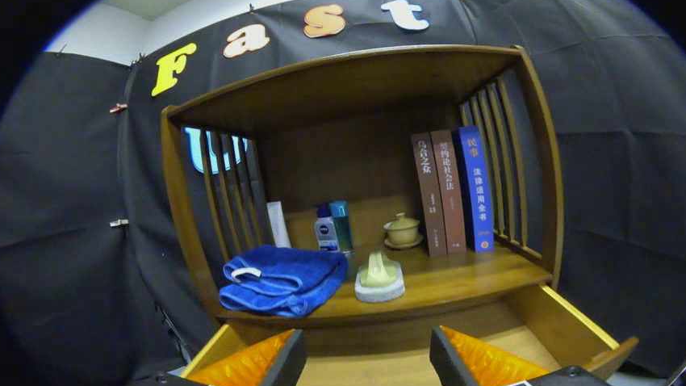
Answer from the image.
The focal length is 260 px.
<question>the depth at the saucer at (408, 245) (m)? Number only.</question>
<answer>0.558</answer>
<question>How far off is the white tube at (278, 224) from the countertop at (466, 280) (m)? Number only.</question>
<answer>0.433</answer>
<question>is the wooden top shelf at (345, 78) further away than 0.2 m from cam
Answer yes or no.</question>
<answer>Yes.</answer>
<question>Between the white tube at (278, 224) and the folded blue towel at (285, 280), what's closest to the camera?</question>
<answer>folded blue towel</answer>
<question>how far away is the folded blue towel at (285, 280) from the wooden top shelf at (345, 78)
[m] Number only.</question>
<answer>0.362</answer>
